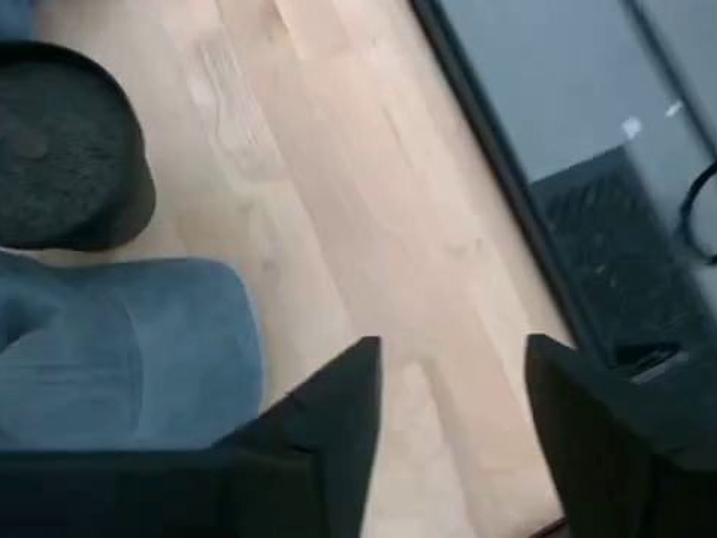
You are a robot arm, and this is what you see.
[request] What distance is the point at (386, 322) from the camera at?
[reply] I'd say 37.8 cm.
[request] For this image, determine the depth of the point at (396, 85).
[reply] 42.0 cm, roughly.
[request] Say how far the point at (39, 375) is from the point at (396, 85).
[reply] Around 33.7 cm.
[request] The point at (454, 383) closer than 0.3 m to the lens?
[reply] No
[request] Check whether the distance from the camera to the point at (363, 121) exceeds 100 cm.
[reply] No
